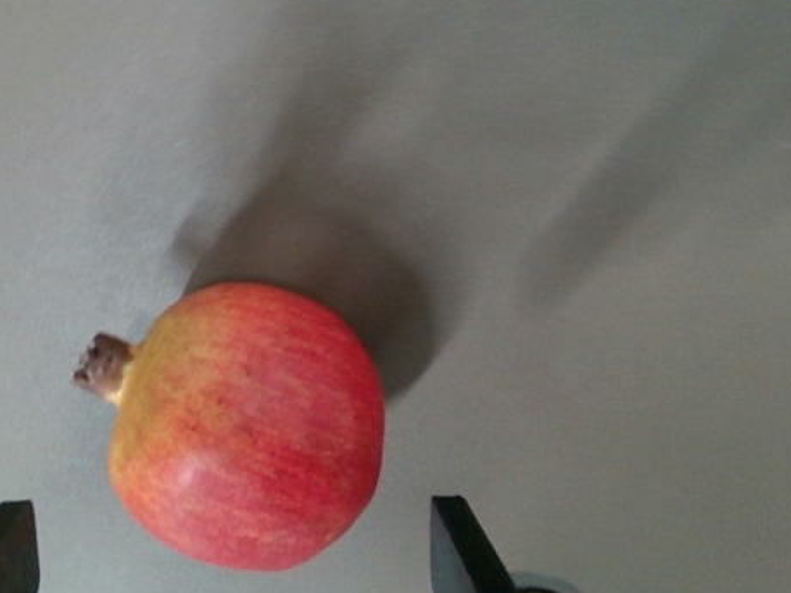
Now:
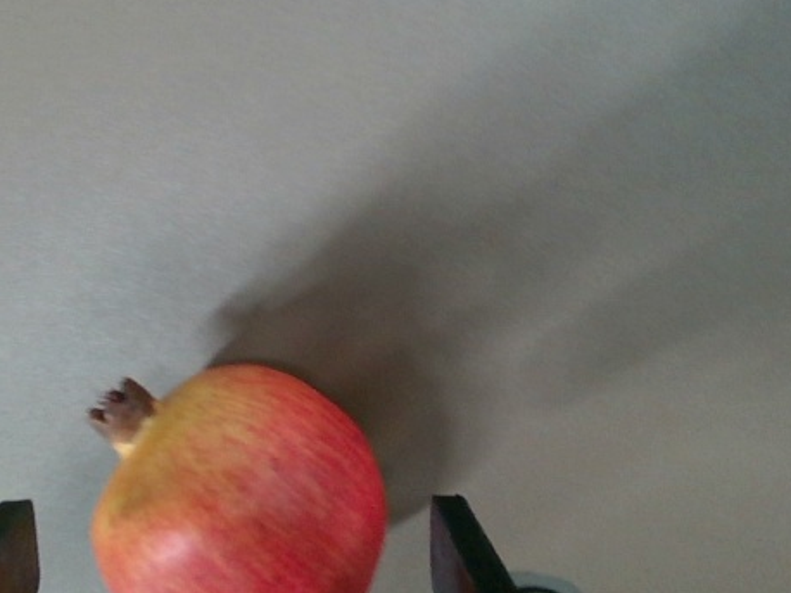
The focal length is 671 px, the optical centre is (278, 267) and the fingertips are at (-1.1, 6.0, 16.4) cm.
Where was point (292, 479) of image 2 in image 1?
[268, 379]
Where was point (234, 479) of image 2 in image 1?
[211, 395]
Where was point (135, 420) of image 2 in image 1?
[116, 369]
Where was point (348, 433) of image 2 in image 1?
[317, 320]
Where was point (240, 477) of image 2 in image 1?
[216, 391]
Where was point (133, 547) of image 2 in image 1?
[143, 482]
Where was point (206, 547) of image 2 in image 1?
[204, 463]
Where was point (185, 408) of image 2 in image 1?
[155, 344]
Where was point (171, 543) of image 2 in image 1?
[173, 469]
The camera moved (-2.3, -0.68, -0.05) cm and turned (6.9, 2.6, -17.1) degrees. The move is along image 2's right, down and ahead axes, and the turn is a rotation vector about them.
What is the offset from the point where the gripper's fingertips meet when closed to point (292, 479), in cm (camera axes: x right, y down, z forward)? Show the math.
Same point in image 1: (268, 379)
Lens distortion: small
Without the rotation = (268, 379) rotated by (-6.9, -2.6, 17.1) degrees = (191, 451)
Shift in x = 191 - 292 = -101 px
Pixels from centre = 191 - 278 = -87 px
Depth = (focal length * move right - pixels from centre * move ahead) / shift = (671 * (-2.3) - (-87) * (-0.05)) / (-101) = (-1543.3 - 4.35) / (-101) = -1547.65 / (-101) = 15.3 cm
Right of the camera = (x - centre x) * depth / focal length = (292 - 278) * 15.3 / 671 = 0.3 cm
Down from the camera = (y - centre y) * depth / focal length = (479 - 267) * 15.3 / 671 = 4.8 cm
From the fingertips = (right, down, depth) - fingertips = (0.3, 4.8, 15.3) - (-1.1, 6.0, 16.4) = (1.4, -1.2, -1.1) cm
Between the fingers? maybe
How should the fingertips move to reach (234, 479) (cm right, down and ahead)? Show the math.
Same point in image 1: (211, 395)
Lens distortion: small
Without the rotation = (211, 395) rotated by (-6.9, -2.6, 17.1) degrees = (130, 450)
Shift in x = 130 - 234 = -104 px
Pixels from centre = 130 - 278 = -148 px
Depth = (focal length * move right - pixels from centre * move ahead) / shift = (671 * (-2.3) - (-148) * (-0.05)) / (-104) = (-1543.3 - 7.4) / (-104) = -1550.7 / (-104) = 14.9 cm
Right of the camera = (x - centre x) * depth / focal length = (234 - 278) * 14.9 / 671 = -1.0 cm
Down from the camera = (y - centre y) * depth / focal length = (479 - 267) * 14.9 / 671 = 4.7 cm
From the fingertips = (right, down, depth) - fingertips = (-1.0, 4.7, 14.9) - (-1.1, 6.0, 16.4) = (0.1, -1.3, -1.5) cm
Between the fingers? maybe
